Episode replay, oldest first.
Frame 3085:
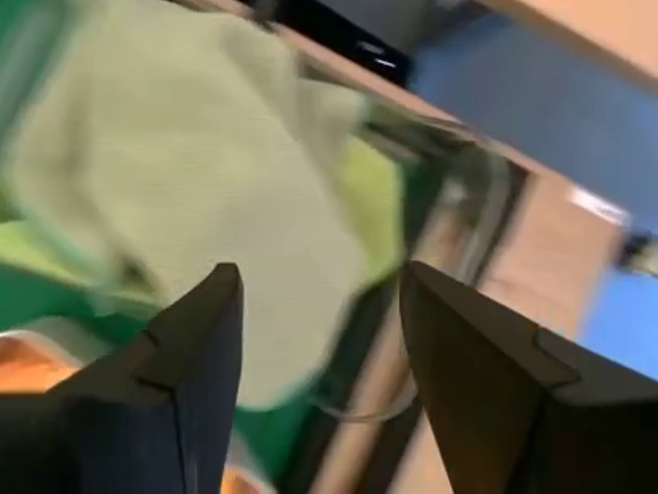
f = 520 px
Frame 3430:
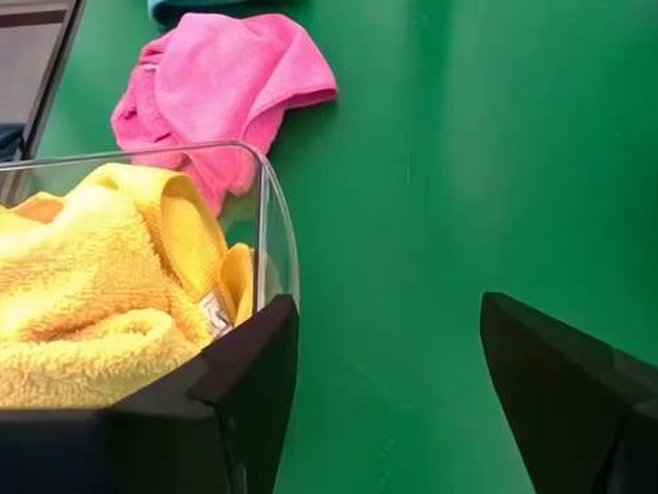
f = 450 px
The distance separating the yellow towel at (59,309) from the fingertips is twelve centimetres.
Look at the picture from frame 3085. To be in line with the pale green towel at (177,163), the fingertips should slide six centimetres left.
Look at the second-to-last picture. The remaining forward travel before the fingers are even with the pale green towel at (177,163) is fifteen centimetres.
